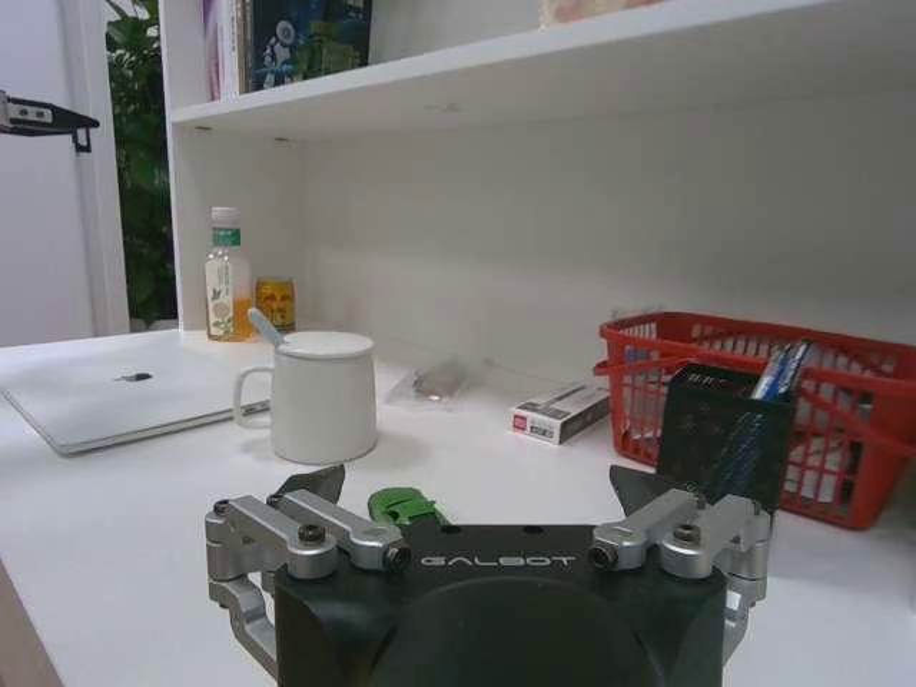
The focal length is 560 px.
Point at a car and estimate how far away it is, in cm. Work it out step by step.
Location: (404, 504)
Edges: (368, 507), (437, 507)
Size in pixels = 437 - 368 = 69 px
True size ~ 4.6 cm
Depth = focal length * true size / size in pixels = 560 * 4.6 / 69 = 37.3 cm
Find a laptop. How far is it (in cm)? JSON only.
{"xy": [122, 394], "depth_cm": 57.3}
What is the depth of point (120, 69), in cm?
200.6
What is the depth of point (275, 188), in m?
1.013
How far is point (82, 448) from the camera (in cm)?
46.0
